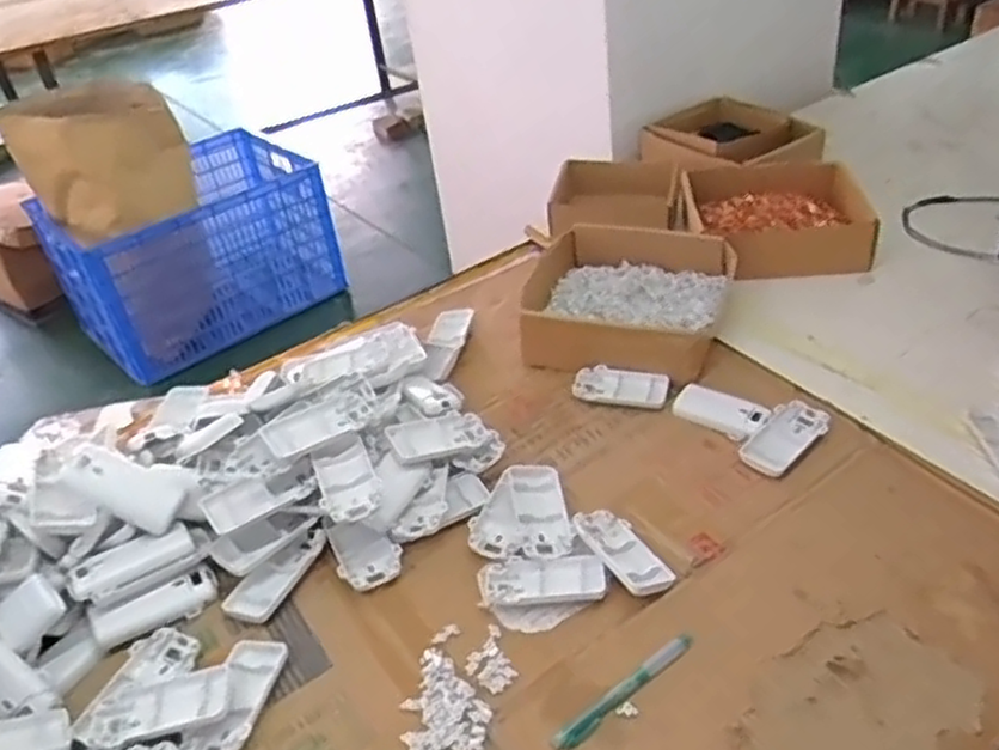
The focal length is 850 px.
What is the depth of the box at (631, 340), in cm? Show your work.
Endpoints: (519, 304), (723, 305)
Real size ≈ 22.9 cm
Size in pixels = √((723 − 519)² + (305 − 304)²) = 204 px
Depth = focal length × real size ÷ size in pixels = 850 × 22.9 ÷ 204 = 95.4 cm
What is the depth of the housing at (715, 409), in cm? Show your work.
Endpoints: (677, 394), (761, 427)
Real size ≈ 8.8 cm
Size in pixels = √((761 − 677)² + (427 − 394)²) = 90 px
Depth = focal length × real size ÷ size in pixels = 850 × 8.8 ÷ 90 = 83.1 cm
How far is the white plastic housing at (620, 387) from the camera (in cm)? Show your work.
Endpoints: (573, 380), (668, 396)
Real size ≈ 9.9 cm
Size in pixels = √((668 − 573)² + (396 − 380)²) = 96 px
Depth = focal length × real size ÷ size in pixels = 850 × 9.9 ÷ 96 = 87.7 cm
